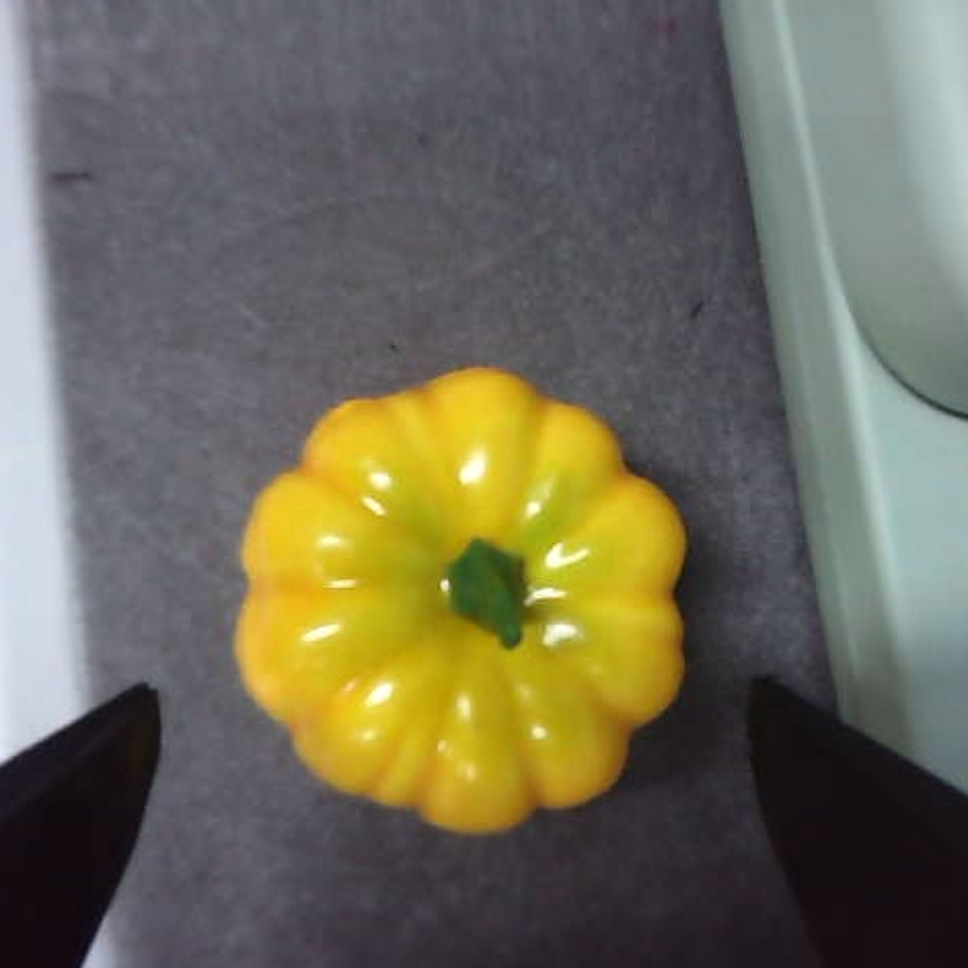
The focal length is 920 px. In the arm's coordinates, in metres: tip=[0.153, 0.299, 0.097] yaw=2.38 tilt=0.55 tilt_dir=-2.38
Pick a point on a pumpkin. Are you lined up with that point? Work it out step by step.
Pumpkin: pixel (463, 597)
Where the gripper would land: (455, 703)
Gap right in the picture ~ 0.001 m
Gap up in the picture ~ 0.016 m
Picture right, in the arm's axes = (cos(yaw), sin(yaw)) = (cos(2.38), sin(2.38)) = (-0.724, 0.690)
Picture up, in the arm's axes = (-sin(yaw), cos(yaw)) = (-0.690, -0.724)
Move = gap right * picture right + gap up * picture up = 0.001 * (-0.724, 0.690) + 0.016 * (-0.690, -0.724) = (-0.012, -0.011) m
Target = tip + move = (0.153, 0.299) + (-0.012, -0.011) = (0.141, 0.288) m
Distance to move = sqrt((-0.012)**2 + (-0.011)**2) = 0.016 m
Lined up (within 0.02 m)? 0.016 < 0.02, so yes
